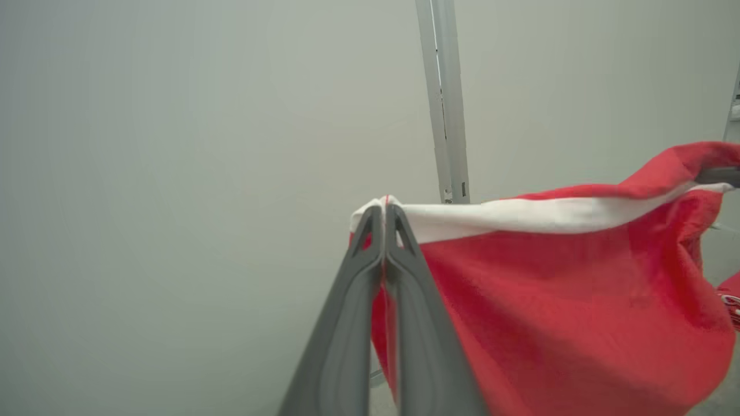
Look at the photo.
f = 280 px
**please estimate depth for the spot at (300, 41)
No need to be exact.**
45 cm

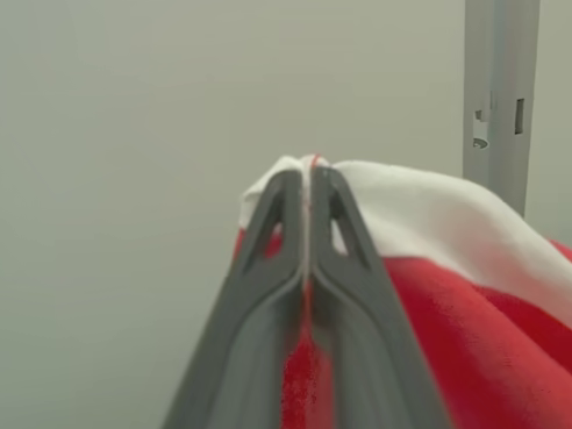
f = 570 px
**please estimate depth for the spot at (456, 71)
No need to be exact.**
46 cm

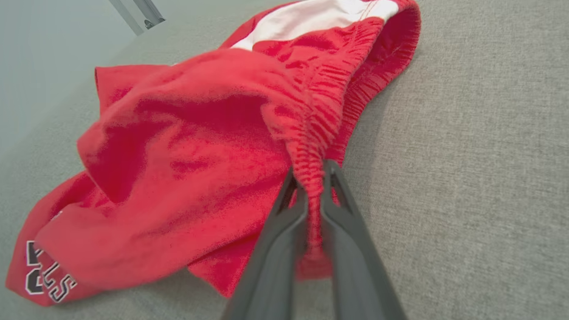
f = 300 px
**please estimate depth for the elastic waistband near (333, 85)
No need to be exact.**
14 cm

